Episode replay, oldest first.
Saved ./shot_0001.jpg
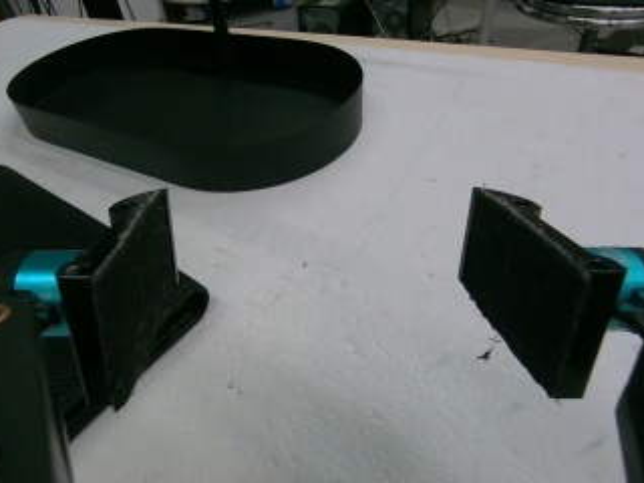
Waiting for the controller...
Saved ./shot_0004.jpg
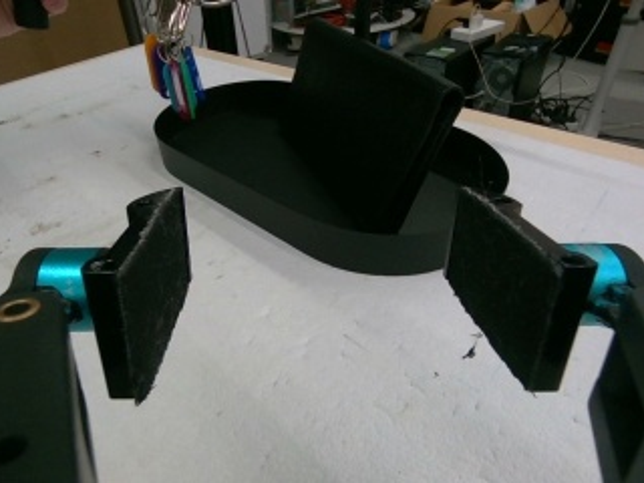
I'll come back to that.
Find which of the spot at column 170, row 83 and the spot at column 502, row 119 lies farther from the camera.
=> the spot at column 502, row 119
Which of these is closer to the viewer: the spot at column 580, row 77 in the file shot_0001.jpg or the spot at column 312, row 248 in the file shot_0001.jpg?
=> the spot at column 312, row 248 in the file shot_0001.jpg
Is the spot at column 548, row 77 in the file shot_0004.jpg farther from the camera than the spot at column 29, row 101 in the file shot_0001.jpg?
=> yes
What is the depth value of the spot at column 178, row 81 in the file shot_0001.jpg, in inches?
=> ~14.7 inches
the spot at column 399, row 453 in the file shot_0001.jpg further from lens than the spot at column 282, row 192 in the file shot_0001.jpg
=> no
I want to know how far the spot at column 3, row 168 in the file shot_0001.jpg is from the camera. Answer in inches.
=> ~9.9 inches
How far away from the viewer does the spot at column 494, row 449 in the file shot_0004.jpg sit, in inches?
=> ~6.9 inches
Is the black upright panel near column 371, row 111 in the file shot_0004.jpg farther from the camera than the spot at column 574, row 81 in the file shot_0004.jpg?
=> no
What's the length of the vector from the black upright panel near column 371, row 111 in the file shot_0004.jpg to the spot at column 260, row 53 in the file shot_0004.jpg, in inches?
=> ~100.5 inches
